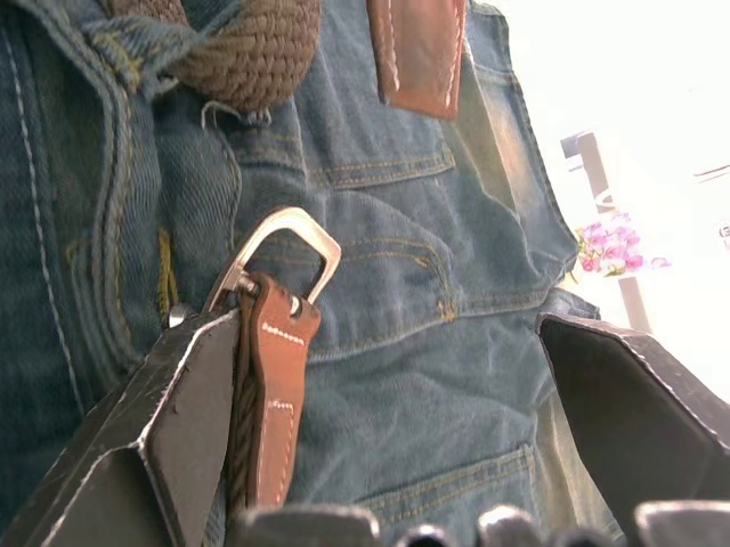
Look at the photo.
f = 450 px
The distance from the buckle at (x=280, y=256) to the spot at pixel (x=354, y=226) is 5.1cm.
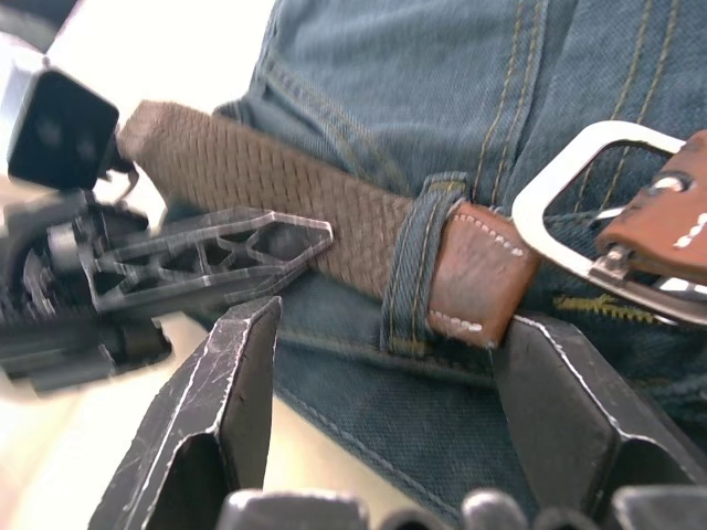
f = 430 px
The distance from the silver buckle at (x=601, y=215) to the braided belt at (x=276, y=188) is 10.2cm.
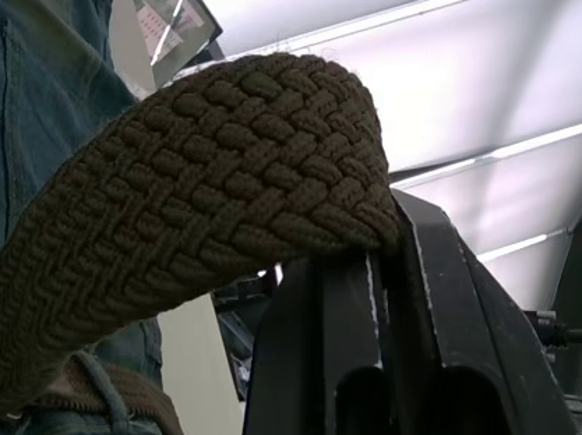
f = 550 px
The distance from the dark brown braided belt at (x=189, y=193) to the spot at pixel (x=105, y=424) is 17.9cm.
